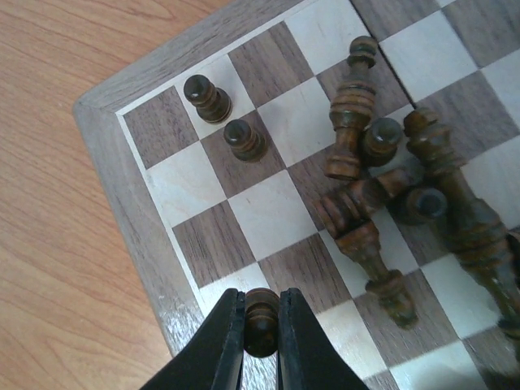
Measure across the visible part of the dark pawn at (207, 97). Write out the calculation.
Physical span ≈ 1.2 cm
Edges: (197, 108), (217, 88)
Span in pixels = √((217 − 197)² + (108 − 88)²) = 28 px
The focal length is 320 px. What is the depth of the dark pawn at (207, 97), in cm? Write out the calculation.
Depth = focal length × physical span ÷ span in pixels = 320 × 1.2 ÷ 28 = 13.7 cm
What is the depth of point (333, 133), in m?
0.14
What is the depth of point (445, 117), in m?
0.13
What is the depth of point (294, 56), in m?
0.14
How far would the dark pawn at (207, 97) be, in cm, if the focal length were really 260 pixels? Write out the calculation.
Depth = focal length × physical span ÷ span in pixels = 260 × 1.2 ÷ 28 = 11.1 cm
